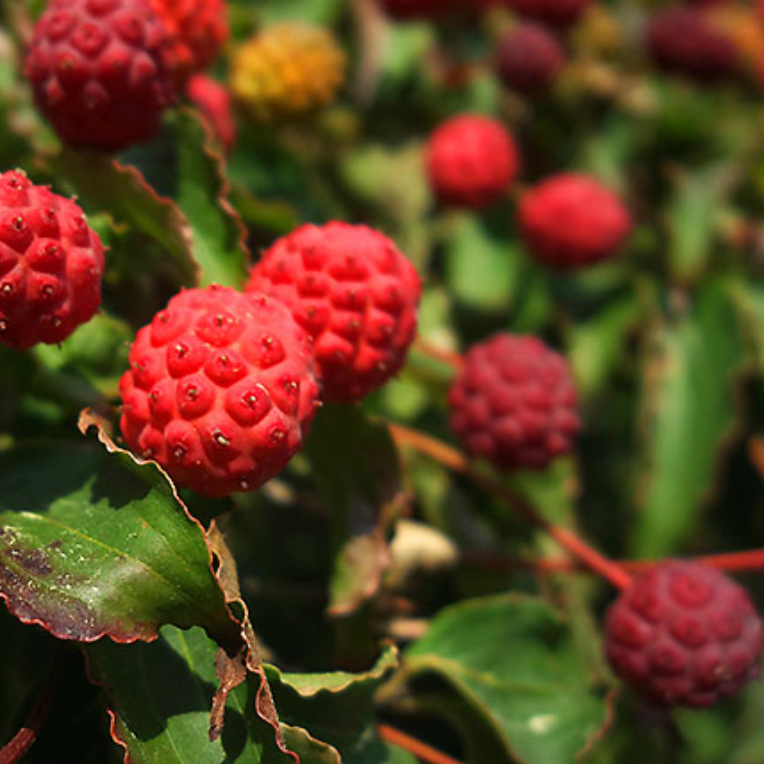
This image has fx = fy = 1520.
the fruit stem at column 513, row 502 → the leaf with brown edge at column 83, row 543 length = 7.6 cm
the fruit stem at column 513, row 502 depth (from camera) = 21.0 cm
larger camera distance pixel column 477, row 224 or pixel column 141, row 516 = Pixel column 477, row 224
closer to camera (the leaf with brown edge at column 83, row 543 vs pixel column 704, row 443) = The leaf with brown edge at column 83, row 543
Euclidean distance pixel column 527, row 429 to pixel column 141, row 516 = 6.8 cm
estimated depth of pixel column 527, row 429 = 20.2 cm
